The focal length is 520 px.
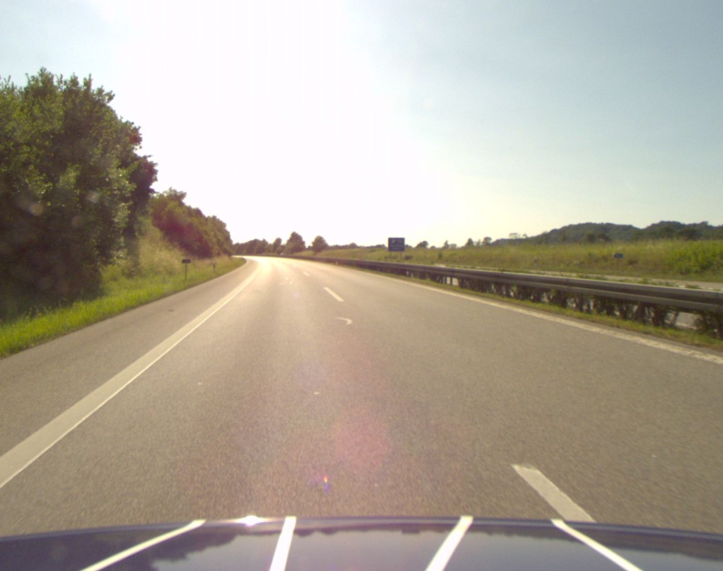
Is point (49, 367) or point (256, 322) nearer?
point (49, 367)

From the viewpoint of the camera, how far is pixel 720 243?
1327 inches

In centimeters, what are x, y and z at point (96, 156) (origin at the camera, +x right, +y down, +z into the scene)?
(-1105, -531, 1985)

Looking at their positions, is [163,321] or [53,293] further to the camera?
[53,293]

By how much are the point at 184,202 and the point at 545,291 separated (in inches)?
2215

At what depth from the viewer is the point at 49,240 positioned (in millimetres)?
15267

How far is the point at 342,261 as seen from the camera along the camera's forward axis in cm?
5610

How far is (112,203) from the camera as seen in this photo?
21908 millimetres

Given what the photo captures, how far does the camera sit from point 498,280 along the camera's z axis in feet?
52.6

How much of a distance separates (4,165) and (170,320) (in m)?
7.92

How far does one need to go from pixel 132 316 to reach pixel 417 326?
7839 millimetres

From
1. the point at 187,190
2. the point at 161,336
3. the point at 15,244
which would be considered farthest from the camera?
the point at 187,190

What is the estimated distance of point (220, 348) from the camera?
8.85m

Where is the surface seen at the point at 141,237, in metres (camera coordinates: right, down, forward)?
(-17.33, -3.68, 38.27)

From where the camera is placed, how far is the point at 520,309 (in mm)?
13606

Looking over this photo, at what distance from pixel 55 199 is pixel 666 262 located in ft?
113

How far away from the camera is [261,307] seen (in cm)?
1528

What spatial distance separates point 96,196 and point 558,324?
1682 centimetres

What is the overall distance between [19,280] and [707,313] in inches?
706

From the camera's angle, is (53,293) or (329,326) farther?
(53,293)

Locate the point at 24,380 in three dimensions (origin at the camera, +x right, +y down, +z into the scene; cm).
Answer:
(-474, 133, 674)

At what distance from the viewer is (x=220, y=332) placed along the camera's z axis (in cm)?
1074

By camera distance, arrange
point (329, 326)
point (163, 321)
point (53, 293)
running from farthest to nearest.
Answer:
point (53, 293)
point (163, 321)
point (329, 326)
